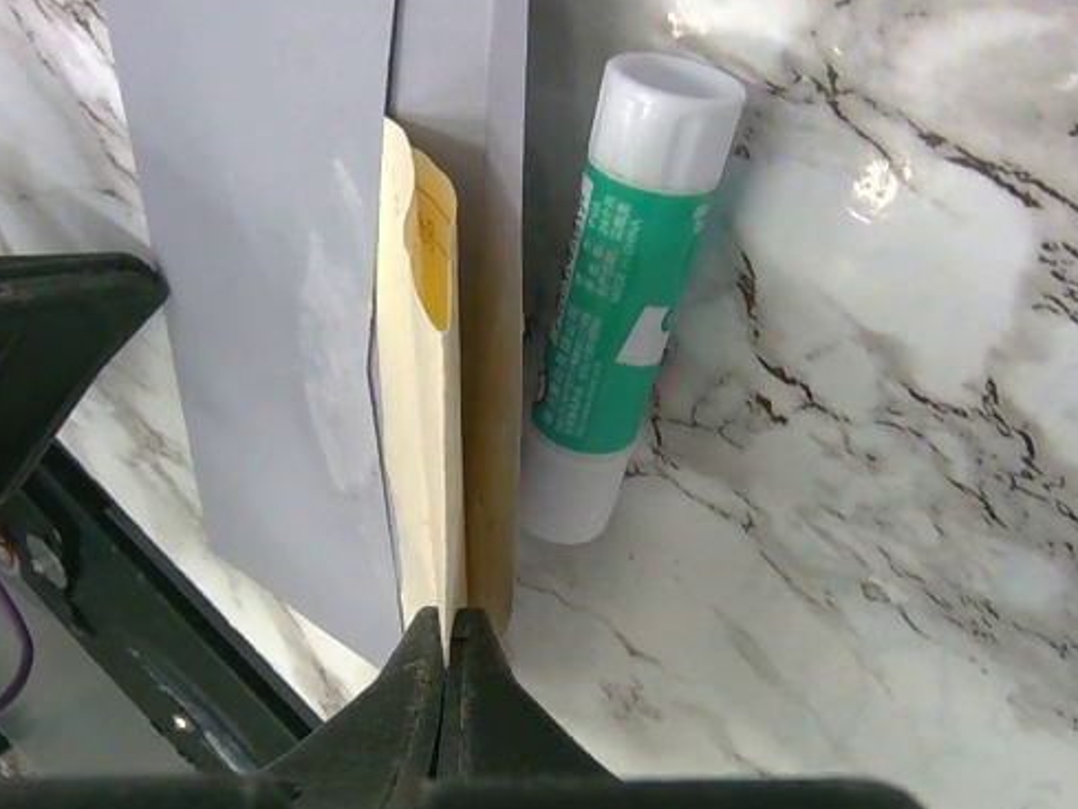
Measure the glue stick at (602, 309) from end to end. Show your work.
Physical size ≈ 8.6 cm
Endpoints: (532, 532), (682, 59)
Size in the image = √((682 − 532)² + (532 − 59)²) = 496 px
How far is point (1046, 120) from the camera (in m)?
0.102
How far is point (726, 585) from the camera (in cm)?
17.0
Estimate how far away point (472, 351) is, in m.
0.155
